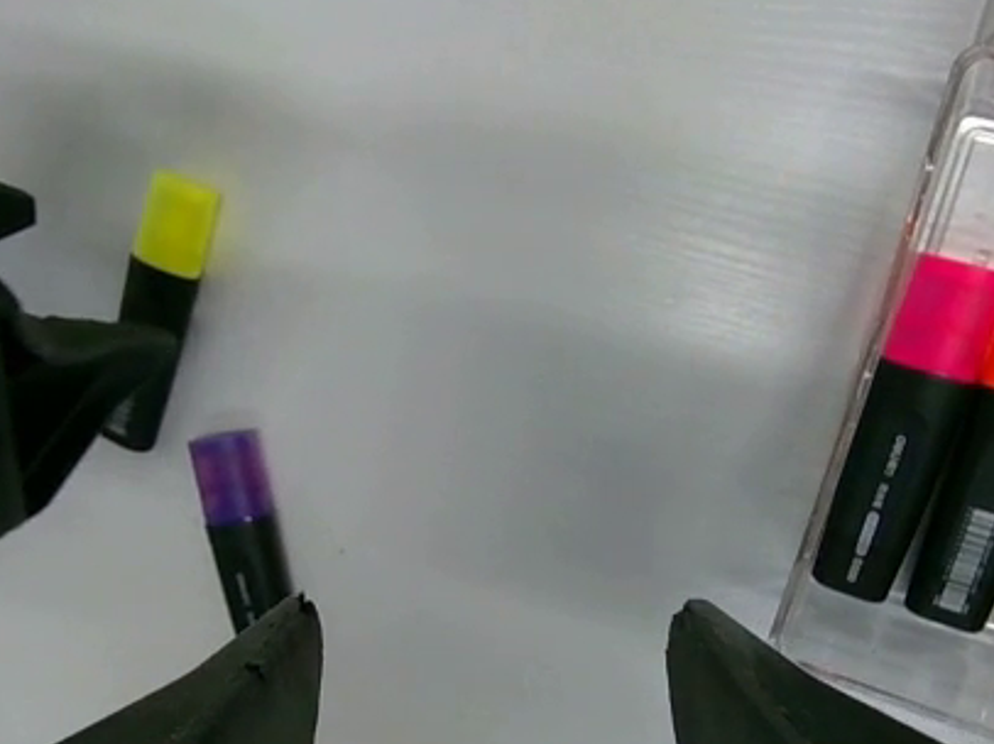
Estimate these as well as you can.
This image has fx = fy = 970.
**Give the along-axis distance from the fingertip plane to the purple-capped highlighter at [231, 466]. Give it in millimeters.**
158 millimeters

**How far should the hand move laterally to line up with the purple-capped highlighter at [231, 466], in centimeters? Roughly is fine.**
10 centimeters left

